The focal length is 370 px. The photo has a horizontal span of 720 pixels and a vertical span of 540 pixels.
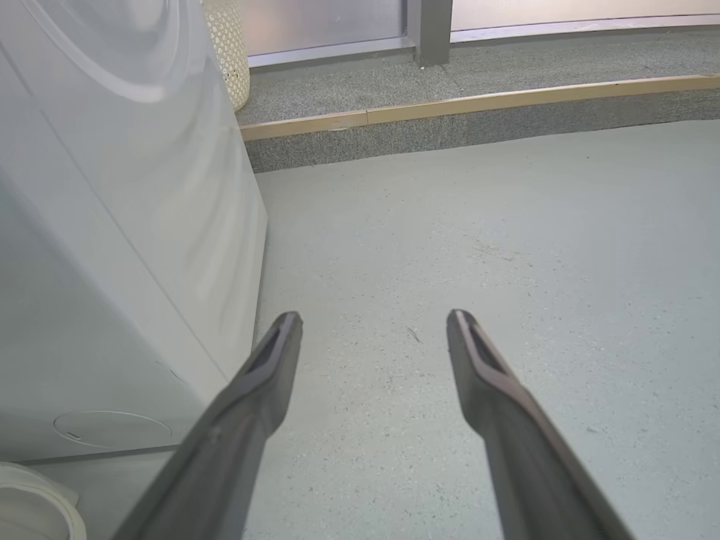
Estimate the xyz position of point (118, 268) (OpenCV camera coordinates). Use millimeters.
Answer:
(-159, -1, 248)

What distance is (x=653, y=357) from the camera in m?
0.450

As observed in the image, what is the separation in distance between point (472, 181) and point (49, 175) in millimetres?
686

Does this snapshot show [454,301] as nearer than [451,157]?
Yes

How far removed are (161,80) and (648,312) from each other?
2.116 ft

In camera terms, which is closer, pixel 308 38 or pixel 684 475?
pixel 684 475

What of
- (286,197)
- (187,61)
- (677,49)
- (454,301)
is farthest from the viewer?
(677,49)

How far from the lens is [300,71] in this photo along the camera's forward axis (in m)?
0.931

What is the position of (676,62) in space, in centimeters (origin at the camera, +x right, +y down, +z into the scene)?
(75.7, -49.7, 82.6)

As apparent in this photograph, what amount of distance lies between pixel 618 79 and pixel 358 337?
81.4 centimetres

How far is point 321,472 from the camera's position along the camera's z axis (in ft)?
1.325

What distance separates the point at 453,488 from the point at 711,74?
1.040m

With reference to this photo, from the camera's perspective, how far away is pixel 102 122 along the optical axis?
0.246 m

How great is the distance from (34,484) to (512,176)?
2.637ft

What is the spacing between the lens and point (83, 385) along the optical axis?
29.7 centimetres

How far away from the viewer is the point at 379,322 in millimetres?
531

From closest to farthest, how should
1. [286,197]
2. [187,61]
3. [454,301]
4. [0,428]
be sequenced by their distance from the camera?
[0,428] → [187,61] → [454,301] → [286,197]

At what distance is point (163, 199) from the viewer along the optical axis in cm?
31.9

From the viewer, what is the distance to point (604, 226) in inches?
24.41

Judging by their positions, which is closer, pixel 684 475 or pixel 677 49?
pixel 684 475

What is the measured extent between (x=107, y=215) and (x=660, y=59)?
117.1 centimetres

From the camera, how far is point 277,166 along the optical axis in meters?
0.816

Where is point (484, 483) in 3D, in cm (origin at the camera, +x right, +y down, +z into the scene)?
(12.9, 22.1, 37.8)
